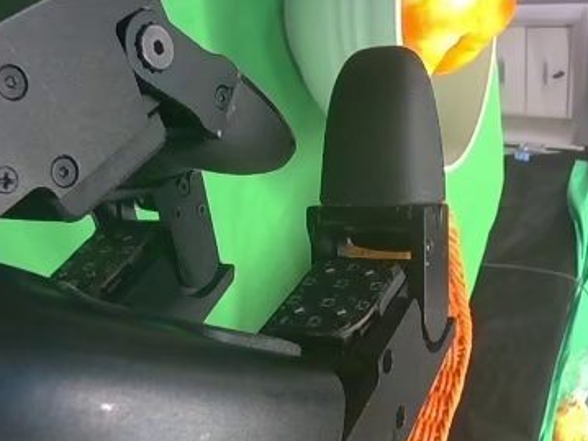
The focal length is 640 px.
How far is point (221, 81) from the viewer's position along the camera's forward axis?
0.458 ft

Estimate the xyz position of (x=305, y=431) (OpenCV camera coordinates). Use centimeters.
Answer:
(0.2, 3.2, 9.7)

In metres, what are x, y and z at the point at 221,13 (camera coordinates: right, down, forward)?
(-0.038, -0.109, 0.344)

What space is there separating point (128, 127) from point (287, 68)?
0.296m

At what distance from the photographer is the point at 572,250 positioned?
1123mm

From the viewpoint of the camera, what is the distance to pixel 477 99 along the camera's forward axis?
0.453 m

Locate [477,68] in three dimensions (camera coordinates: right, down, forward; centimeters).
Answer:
(13.6, -11.3, 46.2)

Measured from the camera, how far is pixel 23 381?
67 mm

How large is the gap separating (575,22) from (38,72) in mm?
2237

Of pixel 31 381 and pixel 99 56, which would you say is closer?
pixel 31 381

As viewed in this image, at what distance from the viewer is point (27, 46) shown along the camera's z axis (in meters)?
0.099

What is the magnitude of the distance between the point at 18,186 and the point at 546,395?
3.259 ft

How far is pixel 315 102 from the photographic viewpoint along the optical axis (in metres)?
0.435

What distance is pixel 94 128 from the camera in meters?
0.111

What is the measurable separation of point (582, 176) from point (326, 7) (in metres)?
1.063

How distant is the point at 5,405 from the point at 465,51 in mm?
399

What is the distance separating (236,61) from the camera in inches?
14.11

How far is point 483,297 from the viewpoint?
1106mm

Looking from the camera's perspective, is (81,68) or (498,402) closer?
(81,68)

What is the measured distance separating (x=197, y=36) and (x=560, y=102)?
2.093m

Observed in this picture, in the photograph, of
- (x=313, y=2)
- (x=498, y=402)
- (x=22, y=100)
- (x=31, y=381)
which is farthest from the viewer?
(x=498, y=402)

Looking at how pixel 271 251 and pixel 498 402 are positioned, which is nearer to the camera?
pixel 271 251

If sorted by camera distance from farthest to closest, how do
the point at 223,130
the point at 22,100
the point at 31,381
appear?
the point at 223,130
the point at 22,100
the point at 31,381
